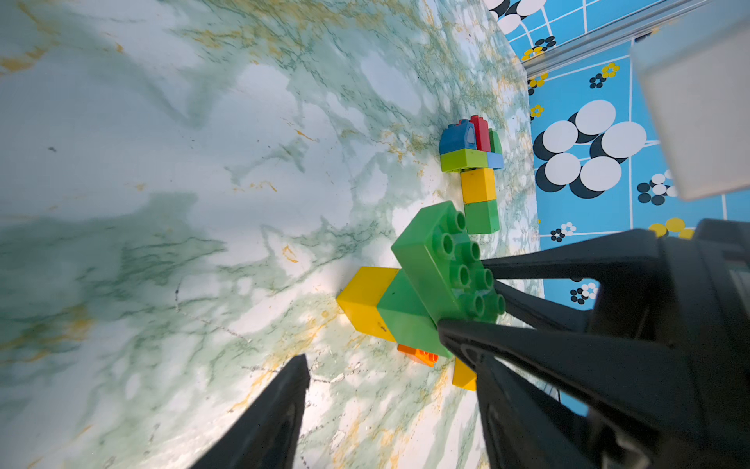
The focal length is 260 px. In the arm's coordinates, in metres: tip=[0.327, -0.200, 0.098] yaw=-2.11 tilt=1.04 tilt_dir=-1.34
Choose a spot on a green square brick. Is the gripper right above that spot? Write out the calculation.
Green square brick: pixel (483, 217)
Going straight down, the gripper lands at: (272, 334)
Offset right in the image ≈ 0.246 m
Offset up in the image ≈ 0.093 m
Image right, in the arm's axes = (cos(yaw), sin(yaw)) = (cos(-2.11), sin(-2.11)) = (-0.513, -0.858)
Image up, in the arm's axes = (-sin(yaw), cos(yaw)) = (0.858, -0.513)
Move = offset right × image right + offset up × image up = 0.246 × (-0.513, -0.858) + 0.093 × (0.858, -0.513) = (-0.046, -0.259) m
New position = tip + move = (0.327, -0.200) + (-0.046, -0.259) = (0.281, -0.459) m
Length of the move = √((-0.046)² + (-0.259)²) = 0.263 m
Lined up (within 0.02 m)? 0.263 ≥ 0.02, so no
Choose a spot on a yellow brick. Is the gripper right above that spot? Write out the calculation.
Yellow brick: pixel (360, 297)
Going straight down, the gripper lands at: (272, 334)
Offset right in the image ≈ 0.046 m
Offset up in the image ≈ 0.017 m
Image right, in the arm's axes = (cos(yaw), sin(yaw)) = (cos(-2.11), sin(-2.11)) = (-0.513, -0.858)
Image up, in the arm's axes = (-sin(yaw), cos(yaw)) = (0.858, -0.513)
Move = offset right × image right + offset up × image up = 0.046 × (-0.513, -0.858) + 0.017 × (0.858, -0.513) = (-0.009, -0.048) m
New position = tip + move = (0.327, -0.200) + (-0.009, -0.048) = (0.318, -0.248) m
Length of the move = √((-0.009)² + (-0.048)²) = 0.049 m
Lined up (within 0.02 m)? 0.049 ≥ 0.02, so no
